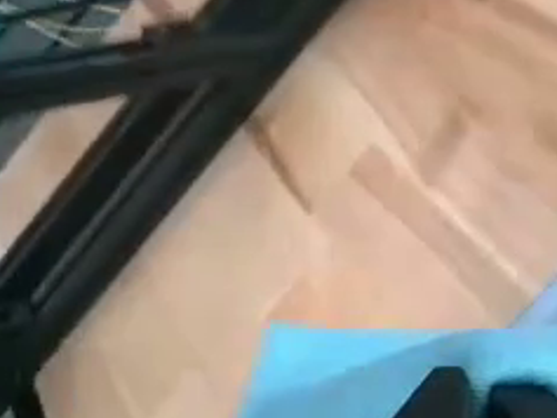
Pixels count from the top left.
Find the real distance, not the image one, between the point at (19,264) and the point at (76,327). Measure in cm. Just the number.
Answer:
5.5
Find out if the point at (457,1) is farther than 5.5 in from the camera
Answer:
Yep.
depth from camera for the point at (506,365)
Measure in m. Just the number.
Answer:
0.092
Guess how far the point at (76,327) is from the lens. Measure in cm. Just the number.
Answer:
44.2
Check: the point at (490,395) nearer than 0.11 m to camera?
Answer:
Yep.
